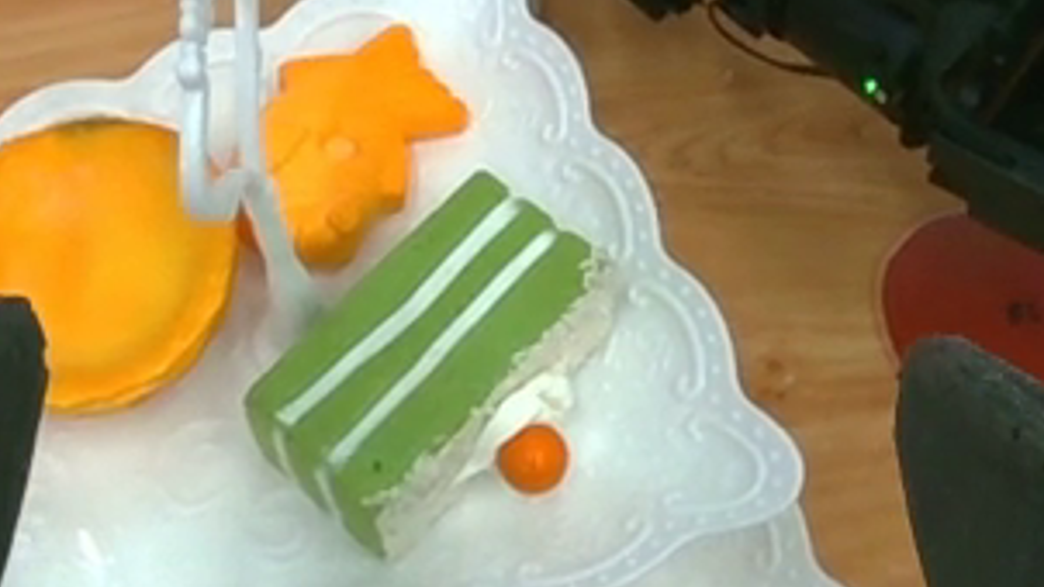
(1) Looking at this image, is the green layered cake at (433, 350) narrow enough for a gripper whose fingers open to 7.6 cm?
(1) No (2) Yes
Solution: 2
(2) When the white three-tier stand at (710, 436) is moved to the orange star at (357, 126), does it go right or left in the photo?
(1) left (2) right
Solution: 1
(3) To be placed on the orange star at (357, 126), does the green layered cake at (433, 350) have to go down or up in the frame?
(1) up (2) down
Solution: 1
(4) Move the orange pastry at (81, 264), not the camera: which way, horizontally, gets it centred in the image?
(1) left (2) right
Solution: 2
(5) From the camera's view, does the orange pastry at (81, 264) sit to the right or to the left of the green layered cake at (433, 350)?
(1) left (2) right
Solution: 1
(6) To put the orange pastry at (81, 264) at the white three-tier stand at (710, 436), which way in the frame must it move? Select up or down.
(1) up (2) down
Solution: 2
